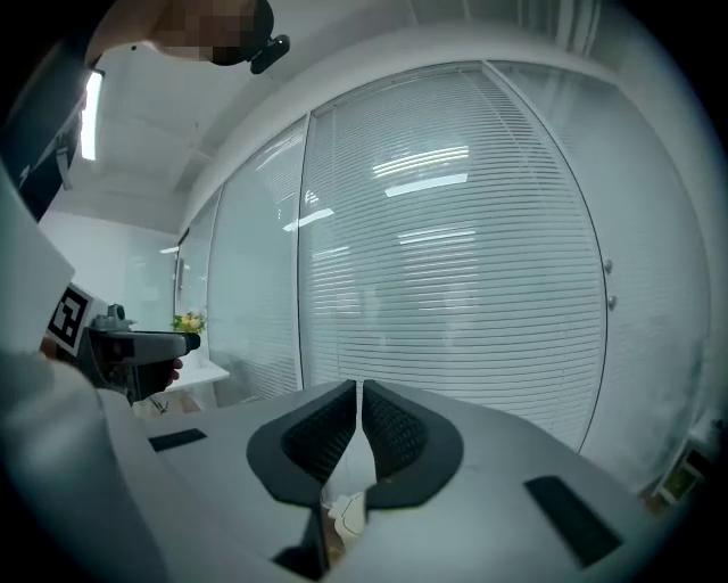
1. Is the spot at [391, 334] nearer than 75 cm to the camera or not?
yes
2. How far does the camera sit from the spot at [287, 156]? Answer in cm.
65.9 cm
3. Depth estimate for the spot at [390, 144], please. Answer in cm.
48.8 cm
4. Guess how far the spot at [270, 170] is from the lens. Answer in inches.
27.4 in
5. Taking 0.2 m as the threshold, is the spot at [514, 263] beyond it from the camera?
yes
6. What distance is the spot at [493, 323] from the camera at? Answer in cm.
37.1 cm
